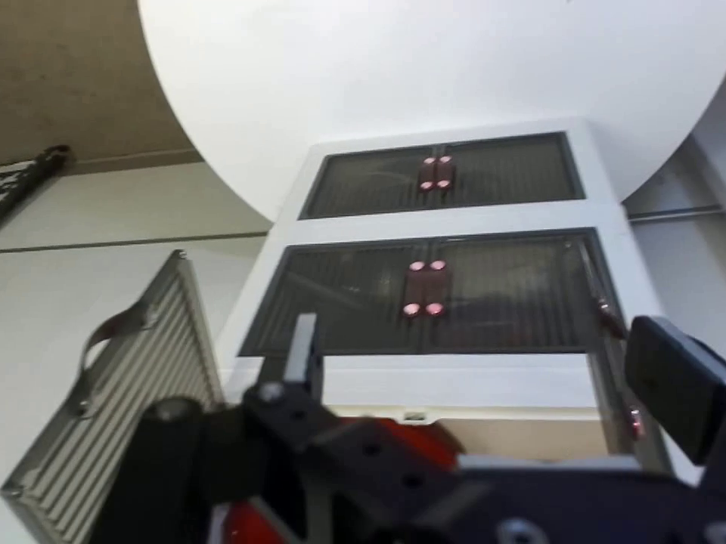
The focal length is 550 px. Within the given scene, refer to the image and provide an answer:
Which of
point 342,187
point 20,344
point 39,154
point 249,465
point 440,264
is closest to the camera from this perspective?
point 249,465

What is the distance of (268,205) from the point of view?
107.7cm

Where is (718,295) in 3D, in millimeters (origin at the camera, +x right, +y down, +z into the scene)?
(585, 39, 909)

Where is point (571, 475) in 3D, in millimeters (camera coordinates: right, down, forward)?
(36, 36, 97)

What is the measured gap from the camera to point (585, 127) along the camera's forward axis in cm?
83.6

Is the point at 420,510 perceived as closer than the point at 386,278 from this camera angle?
Yes

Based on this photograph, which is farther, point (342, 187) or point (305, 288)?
point (342, 187)

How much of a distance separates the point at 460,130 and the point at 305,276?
0.394 m

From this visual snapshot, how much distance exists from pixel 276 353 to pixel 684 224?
0.861 metres

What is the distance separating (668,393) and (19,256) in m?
1.629

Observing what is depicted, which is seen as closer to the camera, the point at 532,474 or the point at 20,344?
the point at 532,474

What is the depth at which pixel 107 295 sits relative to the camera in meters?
1.218

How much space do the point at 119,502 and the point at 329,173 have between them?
847 mm

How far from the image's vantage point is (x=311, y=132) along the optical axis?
3.169 ft

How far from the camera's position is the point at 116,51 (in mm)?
1524

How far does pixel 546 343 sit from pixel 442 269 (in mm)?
160

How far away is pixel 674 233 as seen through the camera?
104.2cm

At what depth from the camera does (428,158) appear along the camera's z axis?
0.868 metres

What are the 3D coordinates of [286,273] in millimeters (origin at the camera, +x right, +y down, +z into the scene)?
(-97, 1, 712)

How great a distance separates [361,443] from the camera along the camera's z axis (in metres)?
0.093

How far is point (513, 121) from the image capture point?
2.925ft

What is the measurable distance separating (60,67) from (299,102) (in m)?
1.028

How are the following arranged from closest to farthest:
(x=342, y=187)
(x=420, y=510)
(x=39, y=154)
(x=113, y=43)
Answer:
1. (x=420, y=510)
2. (x=342, y=187)
3. (x=113, y=43)
4. (x=39, y=154)
